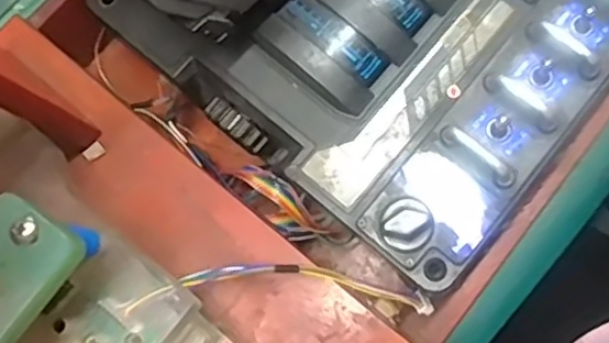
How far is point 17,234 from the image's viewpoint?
0.766 ft

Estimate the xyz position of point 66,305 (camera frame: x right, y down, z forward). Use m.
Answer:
(-0.085, 0.048, 0.273)

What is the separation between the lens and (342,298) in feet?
0.99

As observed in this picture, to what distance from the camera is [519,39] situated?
1.040 ft

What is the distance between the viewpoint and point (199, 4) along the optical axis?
0.30 meters

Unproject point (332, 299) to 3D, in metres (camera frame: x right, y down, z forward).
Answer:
(0.012, 0.054, 0.302)

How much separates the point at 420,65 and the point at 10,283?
19.0cm

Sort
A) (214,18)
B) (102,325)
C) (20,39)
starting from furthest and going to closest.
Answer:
(20,39)
(214,18)
(102,325)

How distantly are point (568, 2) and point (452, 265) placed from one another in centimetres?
13.5

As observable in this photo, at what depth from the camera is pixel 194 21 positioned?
11.89 inches

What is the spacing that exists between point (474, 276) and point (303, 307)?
0.10 meters

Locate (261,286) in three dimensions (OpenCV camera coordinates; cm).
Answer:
(-1.8, 4.8, 30.8)

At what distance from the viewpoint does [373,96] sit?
32.5cm

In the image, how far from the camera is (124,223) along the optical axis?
319 mm

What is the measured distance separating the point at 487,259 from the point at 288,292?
0.11 metres

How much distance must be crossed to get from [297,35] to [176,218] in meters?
0.10

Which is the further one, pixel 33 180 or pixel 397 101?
pixel 397 101

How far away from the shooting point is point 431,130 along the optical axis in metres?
0.32

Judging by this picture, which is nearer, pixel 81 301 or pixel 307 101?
pixel 81 301

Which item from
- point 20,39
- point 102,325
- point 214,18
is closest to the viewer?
point 102,325

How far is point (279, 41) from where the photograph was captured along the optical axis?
0.33m

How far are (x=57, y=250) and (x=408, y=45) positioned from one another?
0.18m
